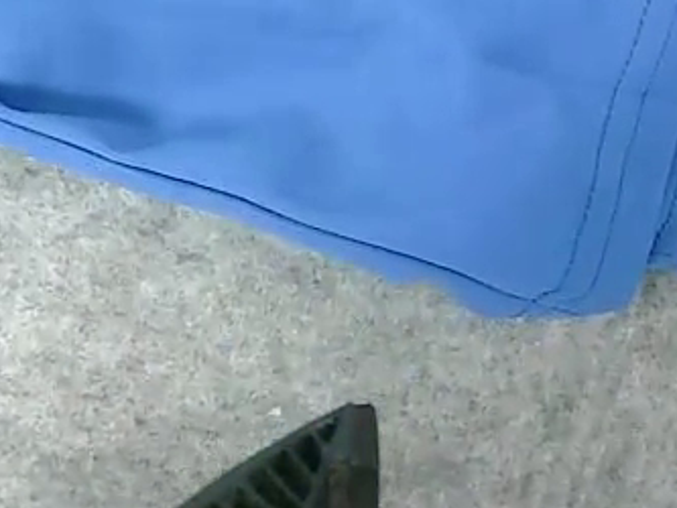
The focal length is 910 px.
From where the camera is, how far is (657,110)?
8.28 inches

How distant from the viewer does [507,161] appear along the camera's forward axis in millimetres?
212

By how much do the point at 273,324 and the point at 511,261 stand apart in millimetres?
60

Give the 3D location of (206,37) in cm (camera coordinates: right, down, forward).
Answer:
(-3.0, -5.0, 21.7)

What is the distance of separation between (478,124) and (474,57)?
0.62 inches

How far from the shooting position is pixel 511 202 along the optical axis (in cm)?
21.2

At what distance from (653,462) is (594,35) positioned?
10.8cm

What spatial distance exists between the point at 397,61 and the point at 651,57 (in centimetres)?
6.0

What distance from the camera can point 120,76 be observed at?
8.52 inches

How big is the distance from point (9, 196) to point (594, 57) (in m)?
0.14

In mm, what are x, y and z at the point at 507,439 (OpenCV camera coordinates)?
(42, 47, 227)

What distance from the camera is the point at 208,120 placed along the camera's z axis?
217mm

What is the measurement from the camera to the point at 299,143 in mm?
216

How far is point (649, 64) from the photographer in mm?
211

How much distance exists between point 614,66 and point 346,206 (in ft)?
0.23

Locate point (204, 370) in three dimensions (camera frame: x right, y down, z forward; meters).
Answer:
(-0.032, 0.028, 0.226)

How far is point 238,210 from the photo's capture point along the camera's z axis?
0.22 metres

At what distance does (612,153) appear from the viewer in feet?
0.69
